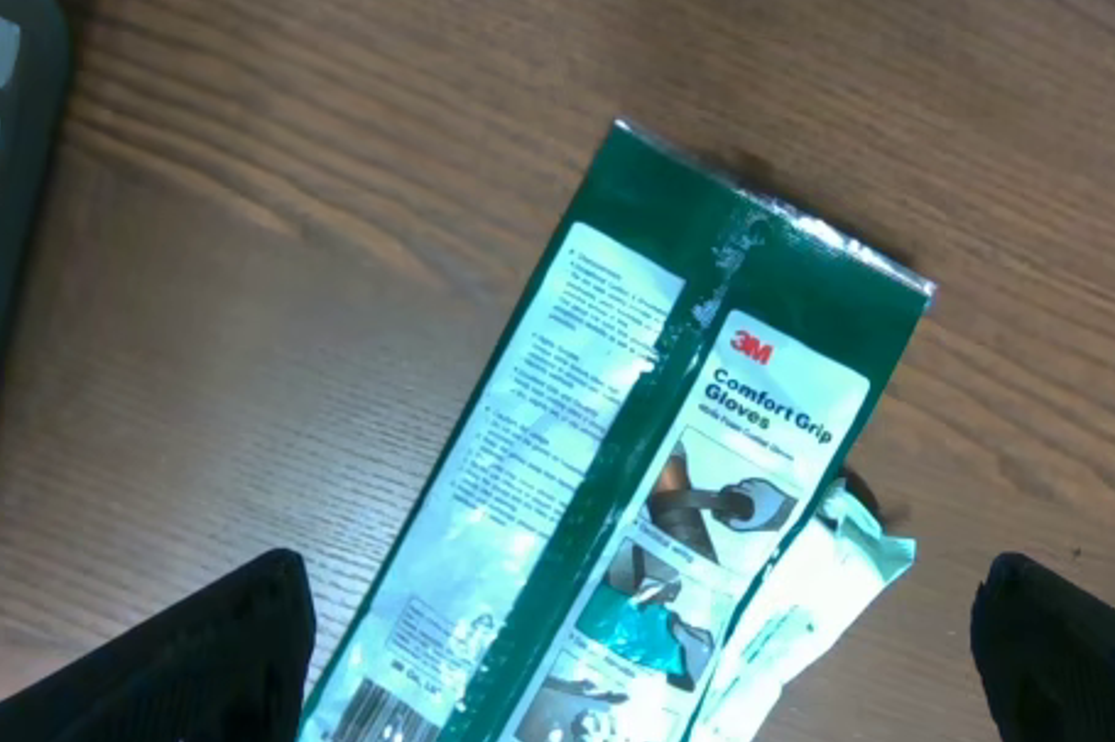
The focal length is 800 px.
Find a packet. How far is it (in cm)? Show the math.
Location: (706, 339)
Opposite edges: (455, 433), (754, 591)
Span in pixels = √((754 − 455)² + (591 − 433)²) = 338 px
True span ≈ 12.9 cm
Depth = focal length × true span / span in pixels = 800 × 12.9 / 338 = 30.5 cm
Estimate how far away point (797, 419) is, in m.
0.295
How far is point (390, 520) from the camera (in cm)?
31.8
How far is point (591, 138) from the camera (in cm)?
31.7
